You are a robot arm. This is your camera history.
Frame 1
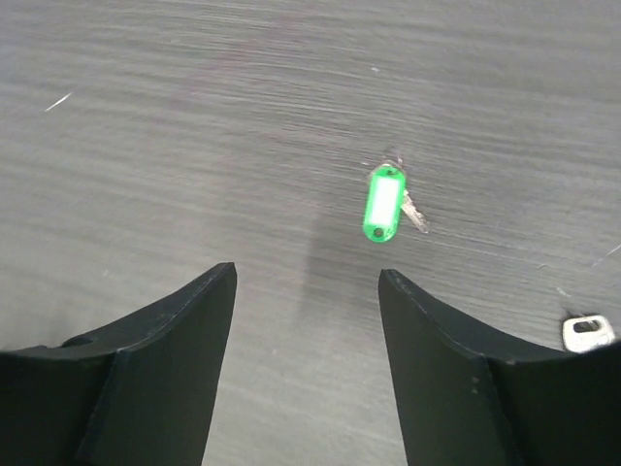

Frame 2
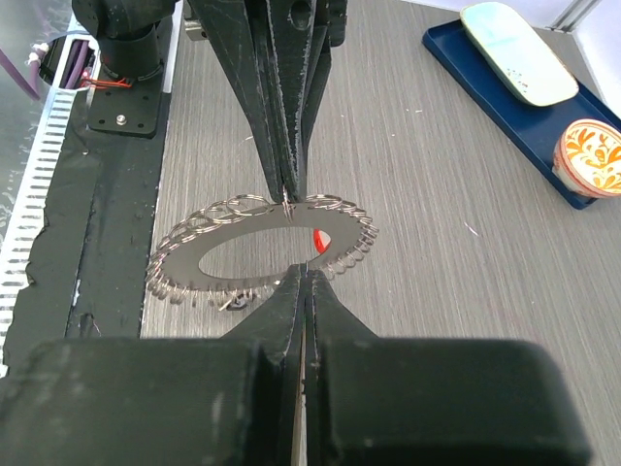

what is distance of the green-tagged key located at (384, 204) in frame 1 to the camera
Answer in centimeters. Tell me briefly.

I'd say 24.4 cm.

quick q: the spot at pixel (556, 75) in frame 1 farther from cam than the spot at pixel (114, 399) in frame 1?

Yes.

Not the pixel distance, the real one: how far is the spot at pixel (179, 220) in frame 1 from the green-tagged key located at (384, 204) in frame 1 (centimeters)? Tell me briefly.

It comes to 14.8 cm.

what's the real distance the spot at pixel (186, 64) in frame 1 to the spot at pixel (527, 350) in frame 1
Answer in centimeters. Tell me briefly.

About 29.3 cm, straight-line.

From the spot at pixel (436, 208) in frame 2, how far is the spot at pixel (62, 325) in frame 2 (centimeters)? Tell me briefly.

Looks like 41.6 cm.

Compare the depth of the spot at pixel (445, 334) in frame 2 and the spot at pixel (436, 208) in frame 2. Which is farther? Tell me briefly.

The spot at pixel (436, 208) in frame 2 is the farther one.

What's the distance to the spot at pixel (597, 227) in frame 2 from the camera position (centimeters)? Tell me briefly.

It's about 52.5 cm away.

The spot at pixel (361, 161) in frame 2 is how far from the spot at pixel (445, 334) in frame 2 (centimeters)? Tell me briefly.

Straight line: 22.6 cm.

